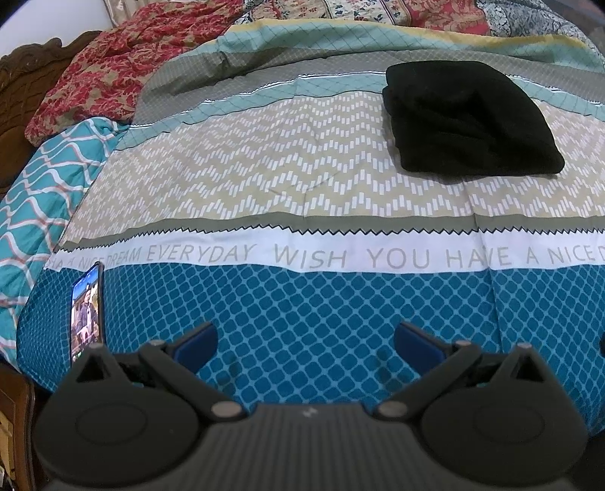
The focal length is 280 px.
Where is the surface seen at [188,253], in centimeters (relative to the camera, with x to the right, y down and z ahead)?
(-12.5, -0.6, 27.3)

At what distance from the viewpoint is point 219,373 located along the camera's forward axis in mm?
196

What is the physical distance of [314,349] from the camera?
0.20 meters

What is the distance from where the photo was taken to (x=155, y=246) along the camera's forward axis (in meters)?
0.29

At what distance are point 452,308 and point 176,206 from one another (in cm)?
31.8

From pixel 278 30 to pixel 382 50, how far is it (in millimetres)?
236

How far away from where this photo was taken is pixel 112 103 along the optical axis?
0.55 metres

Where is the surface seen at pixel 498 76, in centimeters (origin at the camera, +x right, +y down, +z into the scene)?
(25.1, -24.5, 25.2)

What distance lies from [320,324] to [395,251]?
89 millimetres

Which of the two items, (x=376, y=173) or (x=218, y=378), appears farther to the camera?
(x=376, y=173)

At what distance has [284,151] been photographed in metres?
0.33

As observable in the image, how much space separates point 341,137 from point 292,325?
0.24 meters

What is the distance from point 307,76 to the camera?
45.8cm

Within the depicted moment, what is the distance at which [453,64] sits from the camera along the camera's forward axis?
0.870 feet

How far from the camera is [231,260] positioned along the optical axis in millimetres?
257

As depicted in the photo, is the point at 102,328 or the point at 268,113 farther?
the point at 268,113

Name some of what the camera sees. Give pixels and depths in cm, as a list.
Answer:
- bed (265, 181): 30.7 cm

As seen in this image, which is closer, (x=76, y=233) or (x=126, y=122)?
(x=76, y=233)
